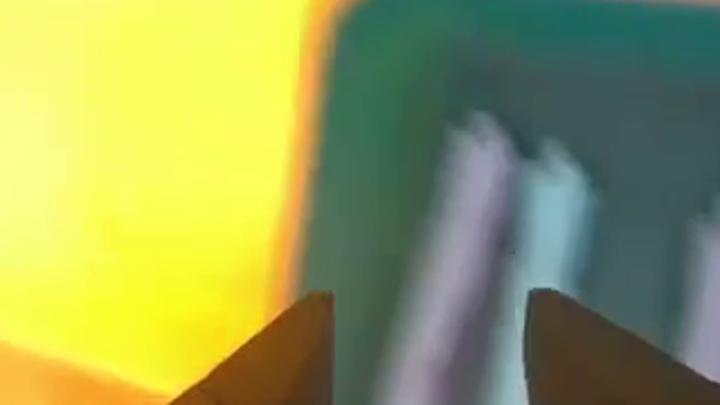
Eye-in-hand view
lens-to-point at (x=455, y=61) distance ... 8.3 inches
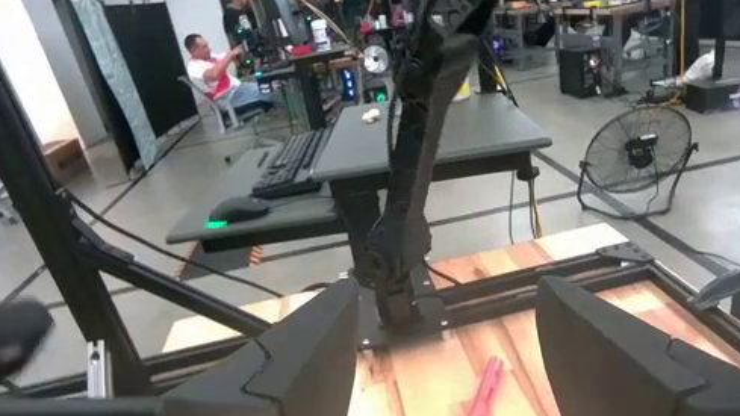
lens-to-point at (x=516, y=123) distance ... 40.2 inches
